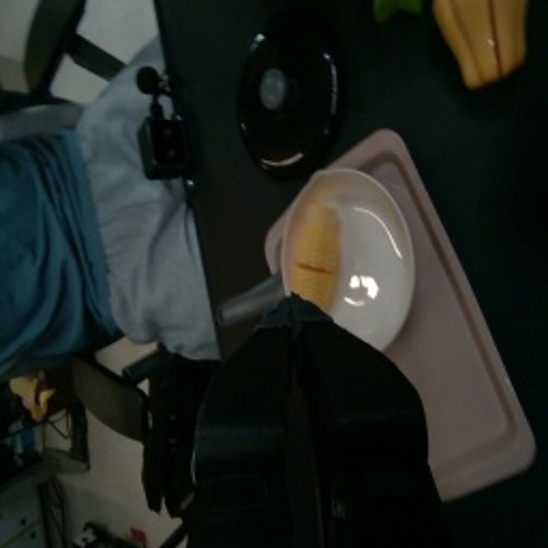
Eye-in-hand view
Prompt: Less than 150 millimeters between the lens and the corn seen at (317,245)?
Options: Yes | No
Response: No

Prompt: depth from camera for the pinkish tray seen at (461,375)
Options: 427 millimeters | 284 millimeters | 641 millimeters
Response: 284 millimeters

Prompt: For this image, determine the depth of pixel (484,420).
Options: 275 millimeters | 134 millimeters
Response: 275 millimeters

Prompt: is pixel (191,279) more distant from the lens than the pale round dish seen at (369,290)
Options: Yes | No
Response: Yes

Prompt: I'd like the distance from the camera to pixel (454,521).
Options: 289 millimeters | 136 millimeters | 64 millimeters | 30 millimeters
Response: 289 millimeters

